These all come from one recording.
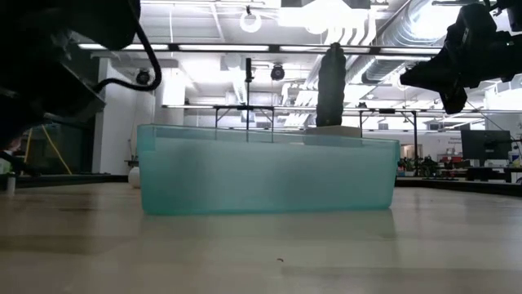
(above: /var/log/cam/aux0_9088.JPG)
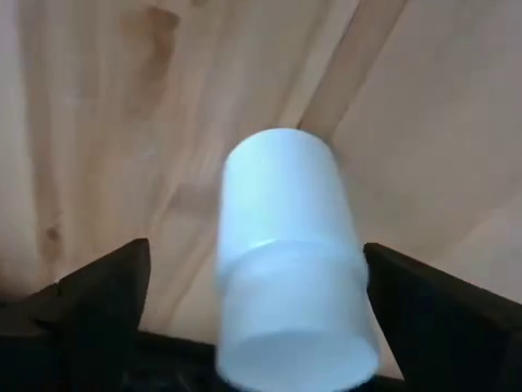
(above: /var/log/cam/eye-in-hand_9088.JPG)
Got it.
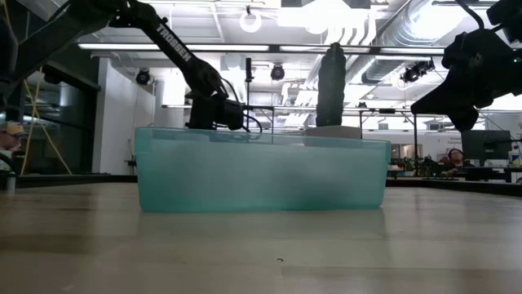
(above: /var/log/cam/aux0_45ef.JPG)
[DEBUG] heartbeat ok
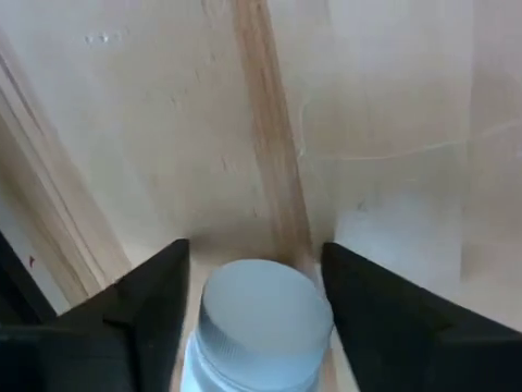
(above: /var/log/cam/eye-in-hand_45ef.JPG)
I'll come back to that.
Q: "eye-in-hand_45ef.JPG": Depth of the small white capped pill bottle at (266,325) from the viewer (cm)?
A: 8.7 cm
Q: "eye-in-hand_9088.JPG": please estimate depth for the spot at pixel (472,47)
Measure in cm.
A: 11.2 cm
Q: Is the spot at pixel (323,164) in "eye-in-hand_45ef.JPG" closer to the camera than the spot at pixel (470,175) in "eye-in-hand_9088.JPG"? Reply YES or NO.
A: YES
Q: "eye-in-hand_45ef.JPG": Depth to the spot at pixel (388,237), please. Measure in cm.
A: 11.1 cm
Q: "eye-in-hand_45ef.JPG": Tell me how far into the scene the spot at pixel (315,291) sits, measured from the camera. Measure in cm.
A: 9.8 cm
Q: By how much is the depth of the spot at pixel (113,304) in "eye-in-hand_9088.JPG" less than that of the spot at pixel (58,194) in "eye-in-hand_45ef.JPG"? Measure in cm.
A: 2.7 cm
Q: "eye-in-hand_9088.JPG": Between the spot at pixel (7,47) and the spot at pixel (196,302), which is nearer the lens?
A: the spot at pixel (7,47)
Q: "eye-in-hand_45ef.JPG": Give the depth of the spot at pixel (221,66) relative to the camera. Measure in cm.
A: 8.7 cm
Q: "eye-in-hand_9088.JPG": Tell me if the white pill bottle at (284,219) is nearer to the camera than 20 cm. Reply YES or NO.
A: YES
